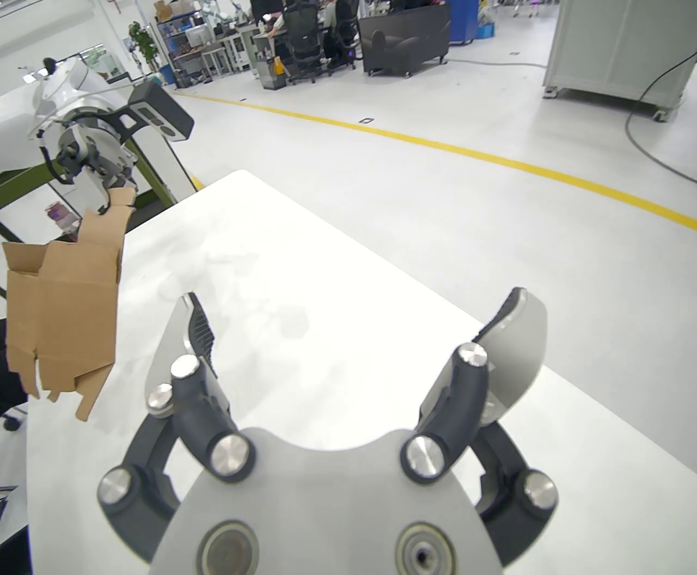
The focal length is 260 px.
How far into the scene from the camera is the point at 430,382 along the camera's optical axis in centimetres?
28.7

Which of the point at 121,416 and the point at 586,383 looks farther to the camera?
the point at 586,383

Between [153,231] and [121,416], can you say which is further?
[153,231]

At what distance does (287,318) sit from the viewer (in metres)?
0.383

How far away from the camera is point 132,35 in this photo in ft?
9.577

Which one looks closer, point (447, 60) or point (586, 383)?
point (586, 383)

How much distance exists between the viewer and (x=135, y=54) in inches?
127.99

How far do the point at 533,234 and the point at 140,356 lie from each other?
1.485 metres

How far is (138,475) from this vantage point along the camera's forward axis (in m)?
0.061

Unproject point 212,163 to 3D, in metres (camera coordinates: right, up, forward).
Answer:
(-1.031, 0.854, 1.973)

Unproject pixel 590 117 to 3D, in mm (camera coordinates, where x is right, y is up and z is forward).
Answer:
(1888, 1199, 1831)

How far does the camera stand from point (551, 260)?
42.69 inches

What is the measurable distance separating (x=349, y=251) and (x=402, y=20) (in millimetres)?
3253

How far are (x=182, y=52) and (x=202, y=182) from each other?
265.3cm

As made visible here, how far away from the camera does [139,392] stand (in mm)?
349

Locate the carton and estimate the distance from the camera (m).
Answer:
(63, 310), 0.228 m

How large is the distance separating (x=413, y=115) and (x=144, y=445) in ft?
8.841

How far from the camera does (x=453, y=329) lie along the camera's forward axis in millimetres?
322
